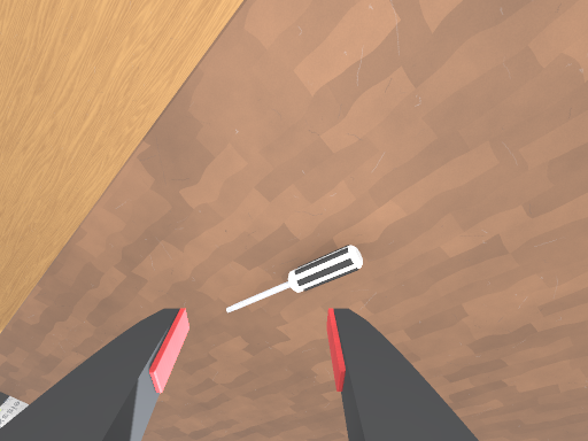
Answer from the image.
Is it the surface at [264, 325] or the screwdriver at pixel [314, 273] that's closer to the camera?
The screwdriver at pixel [314, 273].
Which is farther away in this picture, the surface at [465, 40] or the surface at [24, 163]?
The surface at [24, 163].
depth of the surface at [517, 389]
30.3 cm.
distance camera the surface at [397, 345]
28.5 cm.
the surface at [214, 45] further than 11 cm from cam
Yes.
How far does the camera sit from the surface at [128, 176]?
21.4 cm.
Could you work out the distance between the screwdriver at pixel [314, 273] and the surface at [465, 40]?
18.1 cm.
